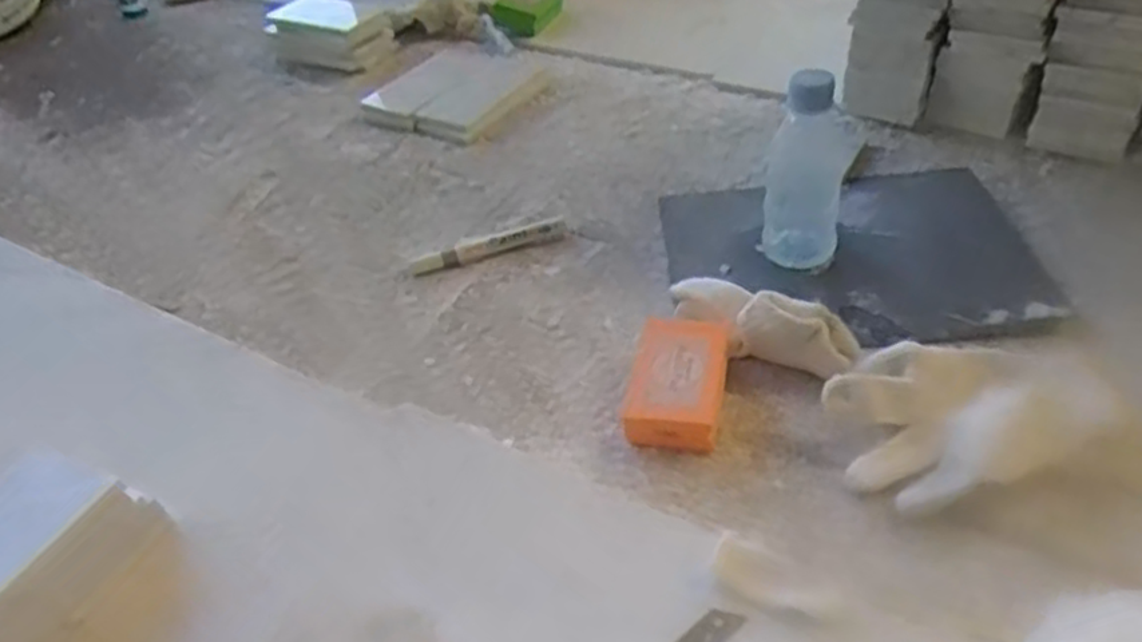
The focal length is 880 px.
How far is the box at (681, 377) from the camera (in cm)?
58.9
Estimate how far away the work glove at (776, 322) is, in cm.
61.9
